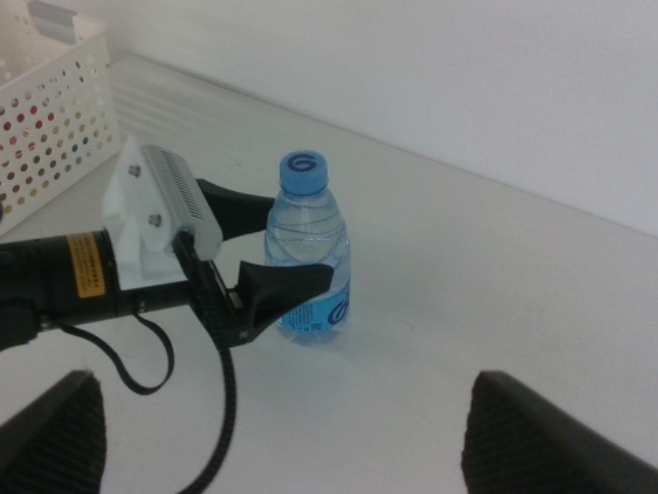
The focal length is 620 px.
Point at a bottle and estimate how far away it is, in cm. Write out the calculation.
Location: (306, 233)
Endpoints: (266, 253), (348, 244)
Size in the image = sqrt((348 - 266)**2 + (253 - 244)**2) = 82 px
Physical size ~ 5.9 cm
Depth = focal length * physical size / size in the image = 620 * 5.9 / 82 = 44.6 cm
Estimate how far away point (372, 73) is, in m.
0.651
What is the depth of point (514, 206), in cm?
60.2
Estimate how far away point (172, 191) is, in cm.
32.8
